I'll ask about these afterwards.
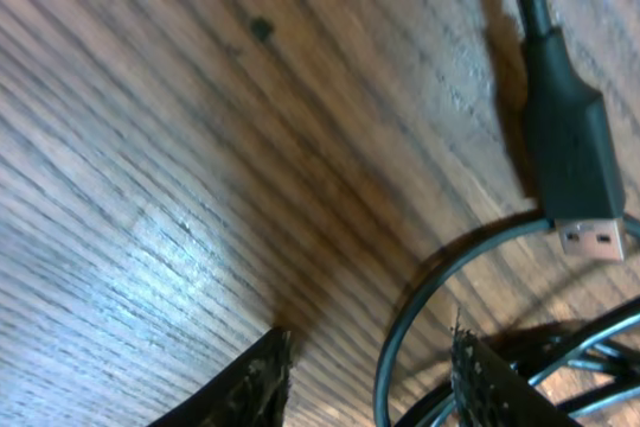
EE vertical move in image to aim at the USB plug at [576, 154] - Up.
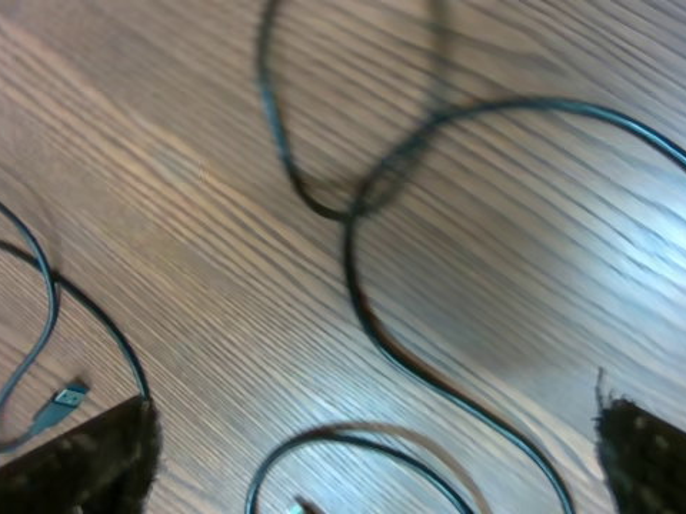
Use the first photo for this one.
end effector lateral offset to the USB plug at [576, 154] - 3.9 cm right.
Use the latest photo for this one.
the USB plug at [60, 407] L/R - Left.
